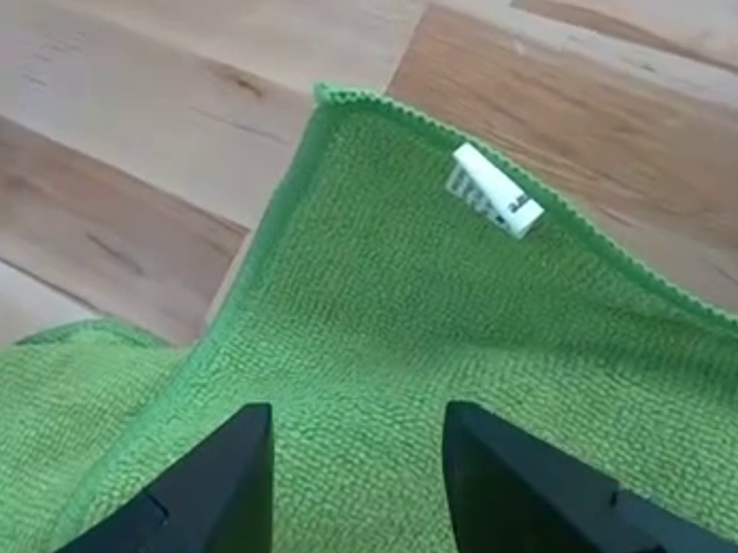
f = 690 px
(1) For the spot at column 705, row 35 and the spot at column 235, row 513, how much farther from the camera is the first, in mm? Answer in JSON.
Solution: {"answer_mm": 122}
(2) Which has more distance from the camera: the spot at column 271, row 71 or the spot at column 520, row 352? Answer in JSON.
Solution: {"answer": "spot at column 271, row 71"}
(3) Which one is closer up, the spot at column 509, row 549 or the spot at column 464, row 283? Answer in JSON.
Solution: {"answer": "spot at column 509, row 549"}
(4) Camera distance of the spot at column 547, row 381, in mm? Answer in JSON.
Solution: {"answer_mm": 160}
